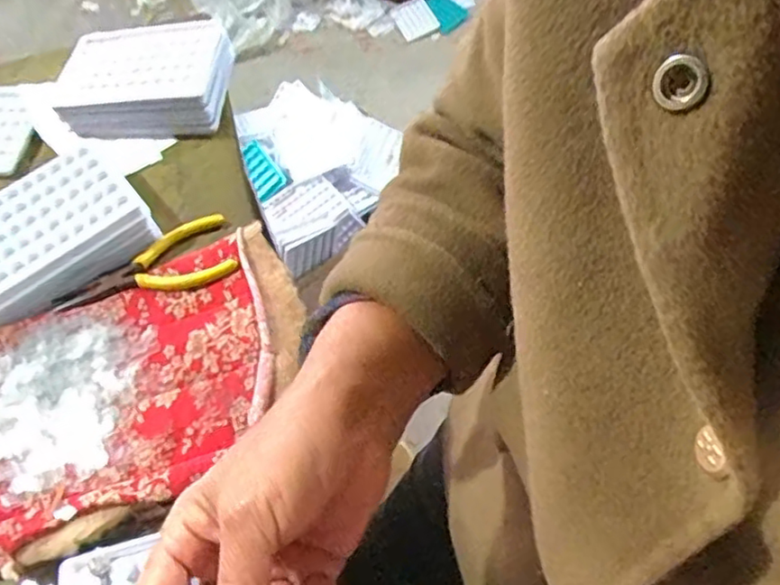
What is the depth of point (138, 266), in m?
0.429
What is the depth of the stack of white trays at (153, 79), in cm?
51.7
